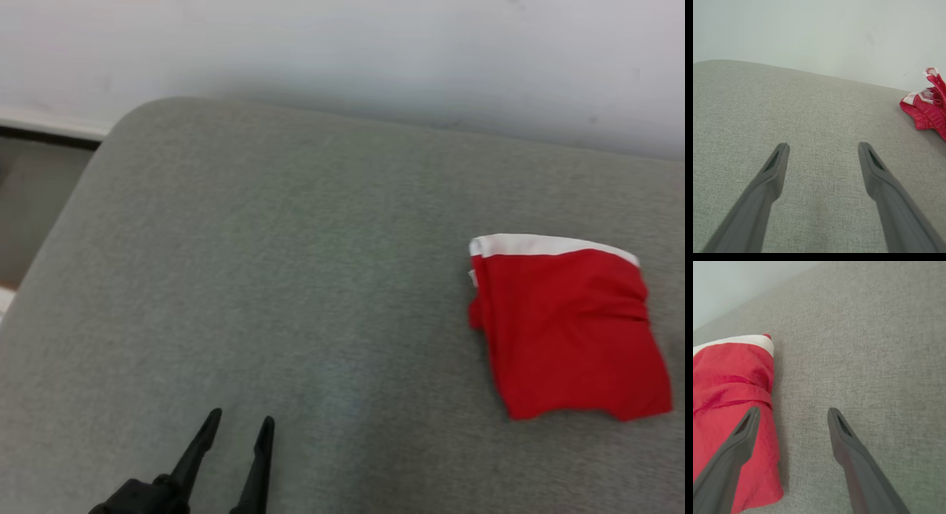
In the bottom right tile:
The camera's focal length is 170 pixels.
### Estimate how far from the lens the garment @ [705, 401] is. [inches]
The depth is 5.4 inches.

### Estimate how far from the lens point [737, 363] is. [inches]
The depth is 5.5 inches.

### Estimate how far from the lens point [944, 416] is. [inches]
The depth is 4.2 inches.

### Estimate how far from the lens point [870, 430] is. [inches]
The depth is 4.7 inches.

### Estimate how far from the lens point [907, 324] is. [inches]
The depth is 5.3 inches.

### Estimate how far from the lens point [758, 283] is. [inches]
The depth is 17.3 inches.

